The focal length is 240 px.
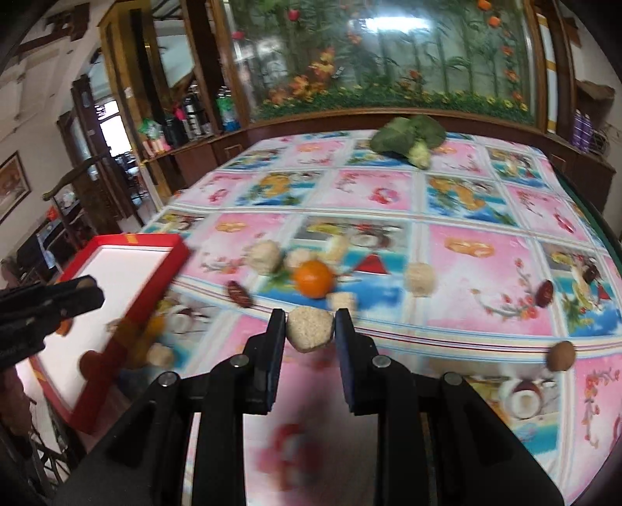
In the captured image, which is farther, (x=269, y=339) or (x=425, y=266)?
(x=425, y=266)

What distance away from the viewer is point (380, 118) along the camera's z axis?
100.9 cm

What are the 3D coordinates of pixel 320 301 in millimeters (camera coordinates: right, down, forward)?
(10, 36, 186)

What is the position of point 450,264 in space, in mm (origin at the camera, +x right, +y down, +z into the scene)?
(127, 7, 186)

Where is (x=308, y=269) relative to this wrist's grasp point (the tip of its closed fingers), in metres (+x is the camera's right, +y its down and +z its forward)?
(-0.001, -0.027, 0.052)

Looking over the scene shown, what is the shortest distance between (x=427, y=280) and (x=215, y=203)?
351 mm

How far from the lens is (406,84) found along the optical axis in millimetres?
913

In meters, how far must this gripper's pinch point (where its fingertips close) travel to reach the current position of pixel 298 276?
0.057

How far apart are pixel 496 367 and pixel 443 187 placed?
25.6 centimetres

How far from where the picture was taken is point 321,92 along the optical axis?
3.562 ft

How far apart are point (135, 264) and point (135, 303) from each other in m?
0.117

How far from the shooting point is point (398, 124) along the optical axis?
358 mm

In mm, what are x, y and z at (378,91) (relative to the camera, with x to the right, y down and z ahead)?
(367, -863, 998)

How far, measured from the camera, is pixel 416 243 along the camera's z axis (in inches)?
8.43

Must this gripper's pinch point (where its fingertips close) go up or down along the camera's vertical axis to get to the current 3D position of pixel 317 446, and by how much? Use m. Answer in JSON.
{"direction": "down", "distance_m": 0.071}

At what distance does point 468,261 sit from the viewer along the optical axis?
0.601 feet

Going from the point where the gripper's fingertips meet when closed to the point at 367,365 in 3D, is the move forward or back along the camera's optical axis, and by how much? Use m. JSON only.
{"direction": "back", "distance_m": 0.053}

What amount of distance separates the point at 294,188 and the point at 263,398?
32.8cm

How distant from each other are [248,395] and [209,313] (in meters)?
0.150

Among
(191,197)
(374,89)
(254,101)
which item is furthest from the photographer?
(254,101)

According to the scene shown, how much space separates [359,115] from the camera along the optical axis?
40.81 inches

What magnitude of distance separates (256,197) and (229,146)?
4.027 ft

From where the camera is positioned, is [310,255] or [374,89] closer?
[310,255]

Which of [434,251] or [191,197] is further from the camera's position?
[191,197]

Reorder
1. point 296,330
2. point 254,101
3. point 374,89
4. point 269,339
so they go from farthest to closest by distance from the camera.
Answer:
point 254,101 → point 374,89 → point 296,330 → point 269,339

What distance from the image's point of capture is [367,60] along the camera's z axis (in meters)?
0.894

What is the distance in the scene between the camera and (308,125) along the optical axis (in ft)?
3.820
